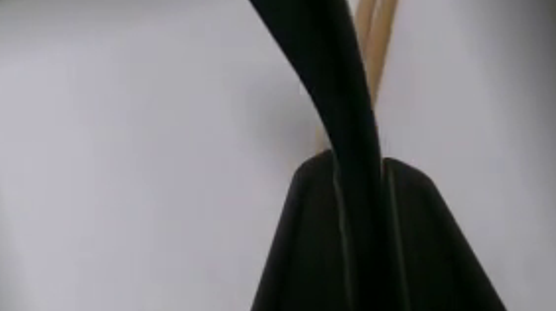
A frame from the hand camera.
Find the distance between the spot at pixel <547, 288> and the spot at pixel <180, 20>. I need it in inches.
6.6 in.
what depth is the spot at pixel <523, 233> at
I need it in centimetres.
23.4 cm.
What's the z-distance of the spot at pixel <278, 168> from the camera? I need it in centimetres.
23.1 cm.
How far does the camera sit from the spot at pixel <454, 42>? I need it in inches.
10.0 in.
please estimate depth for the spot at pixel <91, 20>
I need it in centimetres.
24.4 cm.
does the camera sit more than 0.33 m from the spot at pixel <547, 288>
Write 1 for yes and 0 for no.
0
